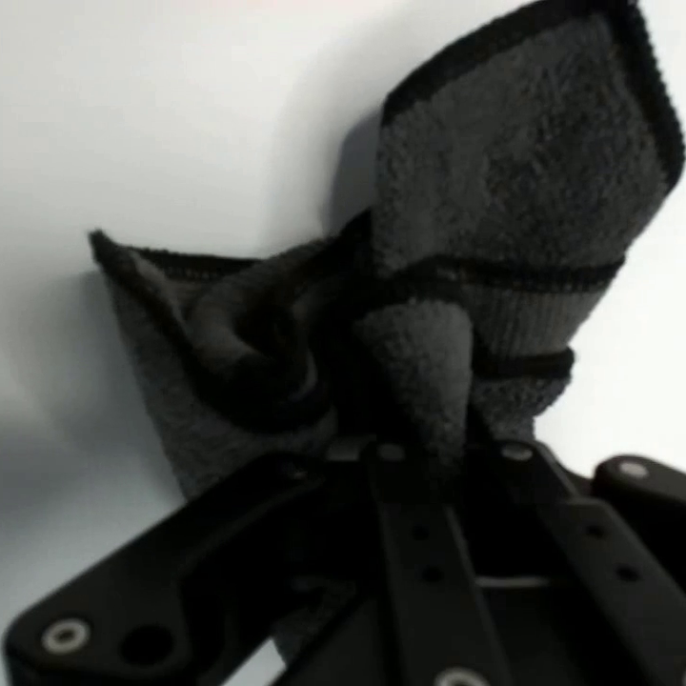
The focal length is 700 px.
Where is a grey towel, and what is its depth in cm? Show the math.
Position in the image: (389, 332)
Edge pixels: (153, 420), (681, 139)
Span in pixels = √((681 − 153)² + (420 − 139)²) = 598 px
True span ≈ 12.1 cm
Depth = focal length × true span ÷ span in pixels = 700 × 12.1 ÷ 598 = 14.2 cm
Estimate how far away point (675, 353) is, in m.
0.201
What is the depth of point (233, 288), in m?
0.159
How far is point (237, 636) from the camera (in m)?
0.108
